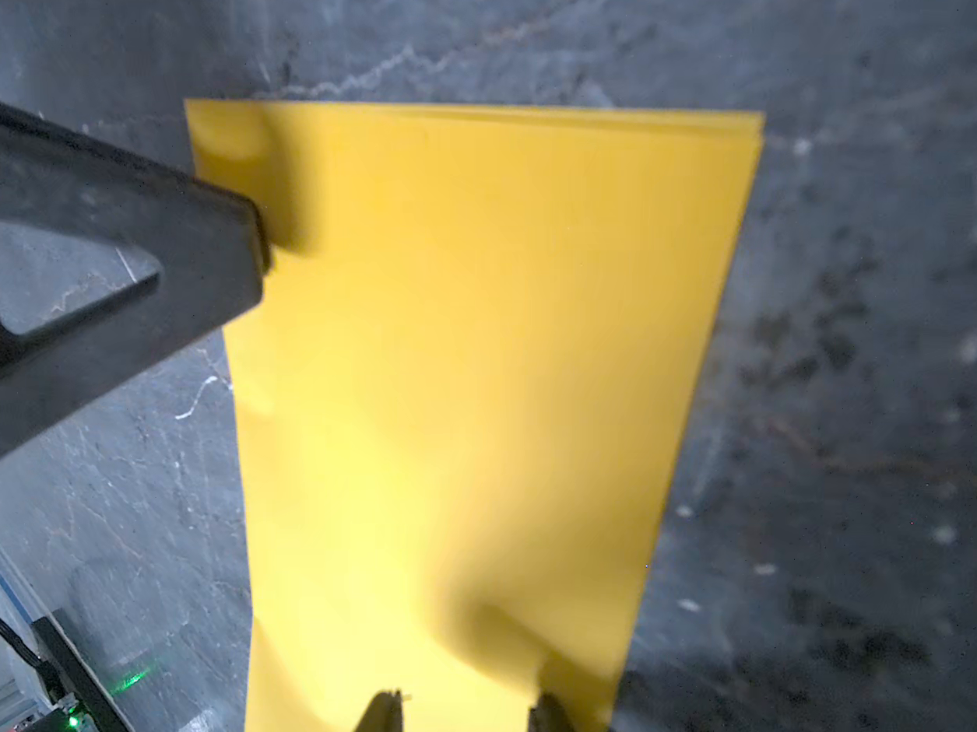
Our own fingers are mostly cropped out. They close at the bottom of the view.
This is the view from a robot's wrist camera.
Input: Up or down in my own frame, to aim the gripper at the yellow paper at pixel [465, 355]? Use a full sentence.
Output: In the gripper's own frame, the vertical direction toward the yellow paper at pixel [465, 355] is up.
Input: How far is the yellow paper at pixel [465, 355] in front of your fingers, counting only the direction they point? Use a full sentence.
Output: In the gripper's forward direction, the gap from the tips to the yellow paper at pixel [465, 355] measures 13 mm.
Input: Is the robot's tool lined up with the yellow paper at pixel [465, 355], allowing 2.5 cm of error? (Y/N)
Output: N
